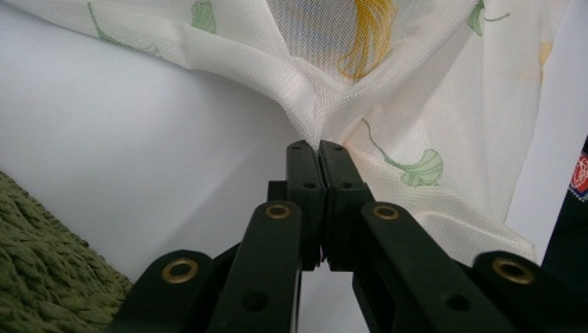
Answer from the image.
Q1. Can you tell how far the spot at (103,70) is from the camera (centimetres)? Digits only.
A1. 15.0

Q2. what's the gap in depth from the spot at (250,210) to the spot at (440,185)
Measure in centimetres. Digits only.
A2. 2.7

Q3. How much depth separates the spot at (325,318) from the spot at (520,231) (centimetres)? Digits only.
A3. 3.8

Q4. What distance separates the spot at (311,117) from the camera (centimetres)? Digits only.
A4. 12.3

